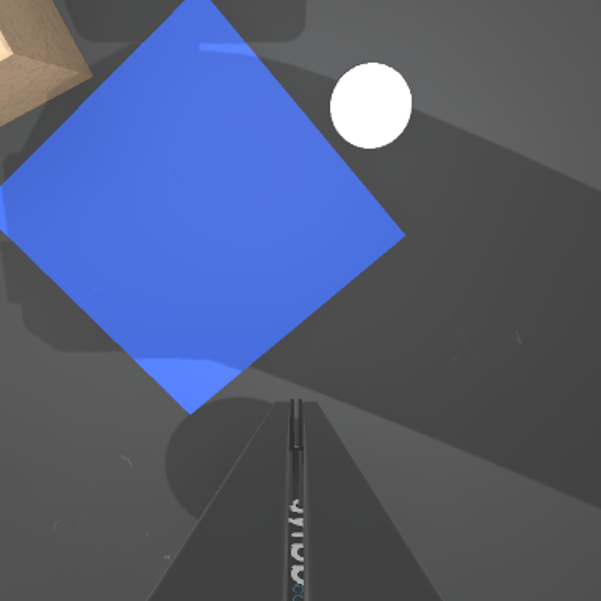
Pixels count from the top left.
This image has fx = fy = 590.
- quick check: the coin left or right of the tool tip
- Right
- What move in the plane at right angles to the fingers makes the tool tip face the tile at <193, 207> head-on? (Unit: inches) A rough figure will do.
- 1 in to the left, then 2 in up
- Which one's closer to my fingers, the spot at pixel <592, 576> or the spot at pixel <573, 135>?
- The spot at pixel <573, 135>
- From the camera's perspective on the wrist, up or down to point at the coin?
- Up
- How far must you still advance to be level with the coin? (Unit: inches) A rough figure will do.
- About 2 in
